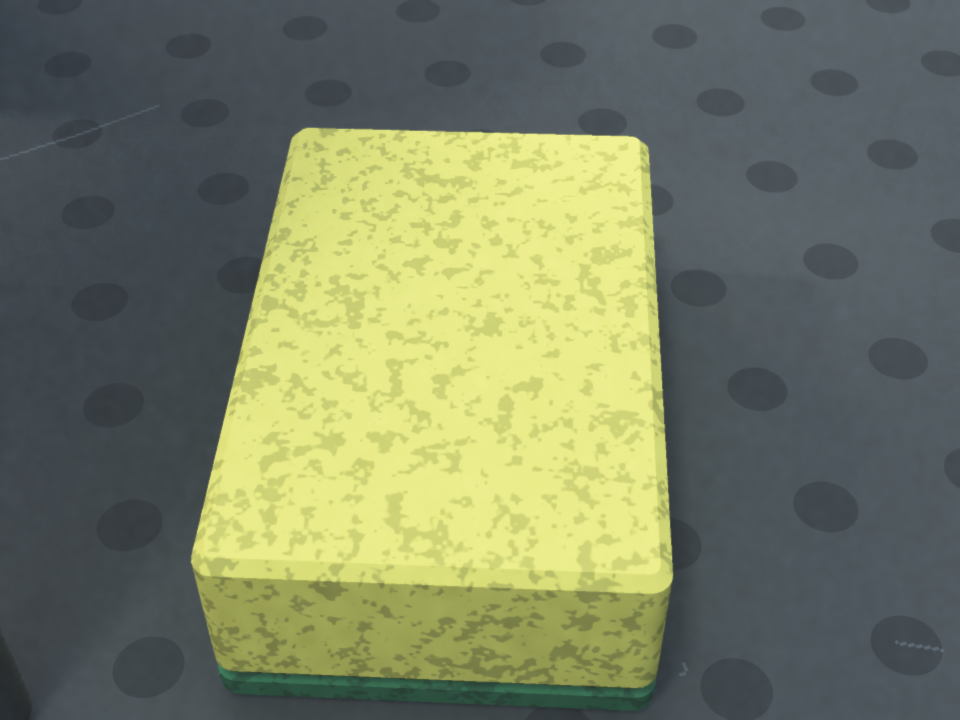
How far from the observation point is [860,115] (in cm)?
34.3

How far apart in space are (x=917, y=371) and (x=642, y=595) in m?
0.106

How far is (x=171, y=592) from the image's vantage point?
0.244 meters

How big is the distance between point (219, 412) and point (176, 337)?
0.024 m

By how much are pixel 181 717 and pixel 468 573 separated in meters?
0.059

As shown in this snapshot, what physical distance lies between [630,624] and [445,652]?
0.030 meters

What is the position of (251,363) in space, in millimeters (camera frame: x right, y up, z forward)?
(-38, -1, 234)

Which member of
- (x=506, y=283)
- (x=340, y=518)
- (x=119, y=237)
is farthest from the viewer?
(x=119, y=237)

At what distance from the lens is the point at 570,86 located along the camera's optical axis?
0.352 meters

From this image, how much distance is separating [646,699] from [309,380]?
76 mm

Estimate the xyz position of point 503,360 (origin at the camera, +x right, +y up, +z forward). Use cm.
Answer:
(0.4, 0.0, 23.4)

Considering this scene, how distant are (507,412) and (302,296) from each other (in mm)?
45

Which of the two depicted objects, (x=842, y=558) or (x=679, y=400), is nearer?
(x=842, y=558)

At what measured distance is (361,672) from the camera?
0.730 ft

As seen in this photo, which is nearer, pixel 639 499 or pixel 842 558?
pixel 639 499

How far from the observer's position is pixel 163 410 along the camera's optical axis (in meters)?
0.275

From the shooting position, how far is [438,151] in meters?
0.274

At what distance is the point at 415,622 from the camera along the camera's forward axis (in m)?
0.212

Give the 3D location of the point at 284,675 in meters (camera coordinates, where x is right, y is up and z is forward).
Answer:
(-0.032, -0.051, 0.226)

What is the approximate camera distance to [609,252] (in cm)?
25.3

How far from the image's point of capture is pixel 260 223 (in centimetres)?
31.5

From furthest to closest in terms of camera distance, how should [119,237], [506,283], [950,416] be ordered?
[119,237]
[950,416]
[506,283]
